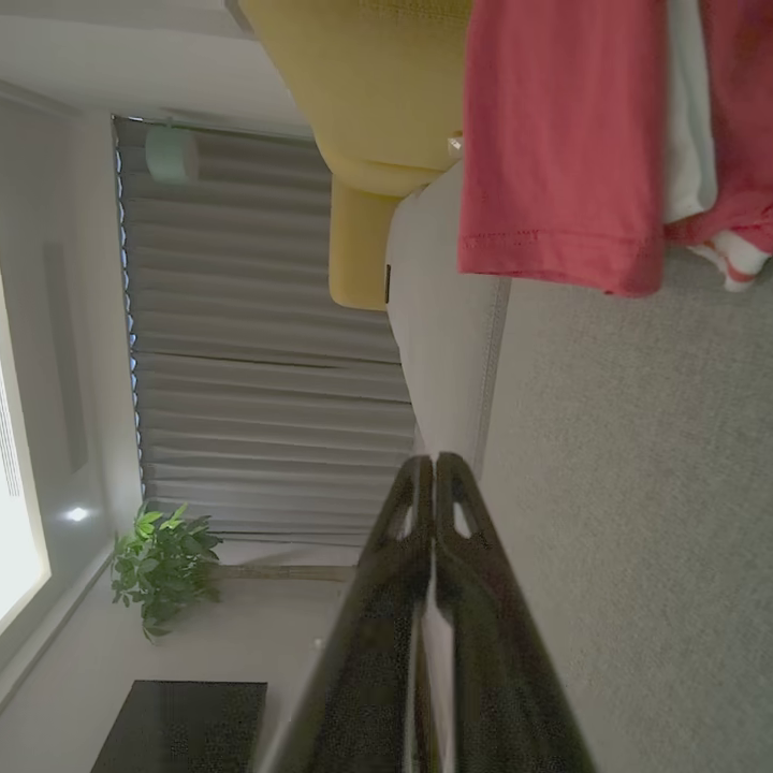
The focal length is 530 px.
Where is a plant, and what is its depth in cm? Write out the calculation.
Pixel: (163, 554)
Endpoints: (161, 635), (168, 518)
Size in the image = √((168 − 161)² + (635 − 518)²) = 117 px
Real size ≈ 75.0 cm
Depth = focal length × real size ÷ size in the image = 530 × 75.0 ÷ 117 = 339.7 cm
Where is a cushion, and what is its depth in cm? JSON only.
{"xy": [445, 309], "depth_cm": 77.0}
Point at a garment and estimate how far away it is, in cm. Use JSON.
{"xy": [755, 221], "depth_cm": 13.8}
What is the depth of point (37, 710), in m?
2.647
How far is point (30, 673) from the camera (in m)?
2.829
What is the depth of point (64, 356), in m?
3.330
